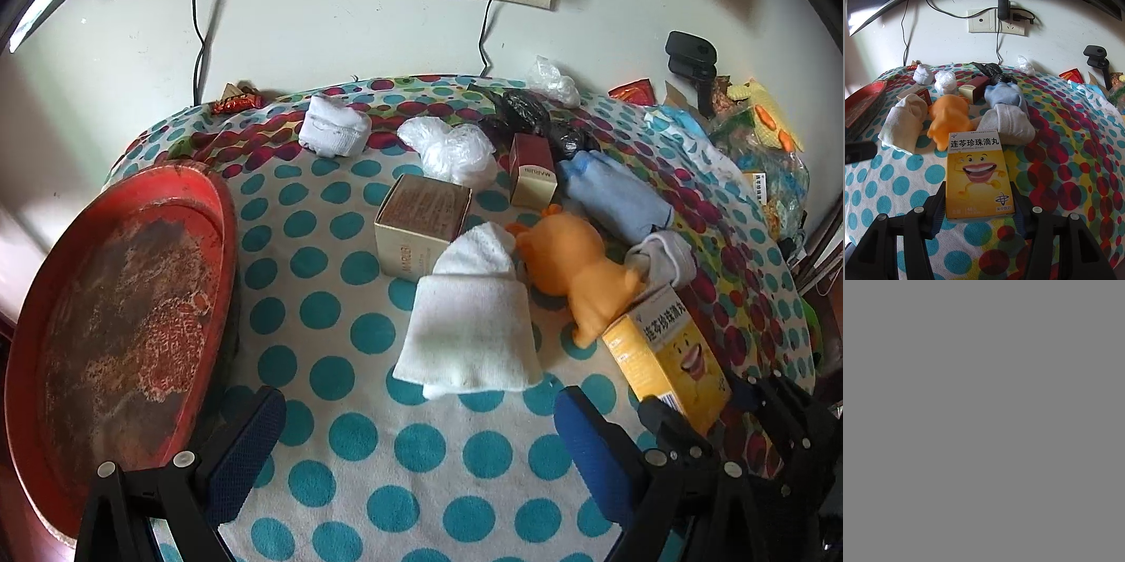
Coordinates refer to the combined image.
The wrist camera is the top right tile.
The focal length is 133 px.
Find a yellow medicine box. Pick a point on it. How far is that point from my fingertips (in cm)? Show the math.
Where the fingertips would meet: at (978, 185), depth ≈ 12.9 cm
Yellow medicine box: at (978, 172), depth ≈ 10.5 cm
Forward = object depth - fingertip depth = 10.5 - 12.9 = -2.4 cm
Right of the fingertips ≈ 0.0 cm
Down from the fingertips ≈ -1.8 cm
Total distance = √(forward² + right² + down²) = √((-2.4)² + 0.0² + (-1.8)²) = 3.0 cm
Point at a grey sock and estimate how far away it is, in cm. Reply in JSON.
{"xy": [1012, 122], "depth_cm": 13.2}
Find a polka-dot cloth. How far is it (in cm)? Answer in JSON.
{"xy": [894, 185], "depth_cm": 13.3}
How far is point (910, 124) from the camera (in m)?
0.149
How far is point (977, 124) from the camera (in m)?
0.149
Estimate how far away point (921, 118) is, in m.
0.170
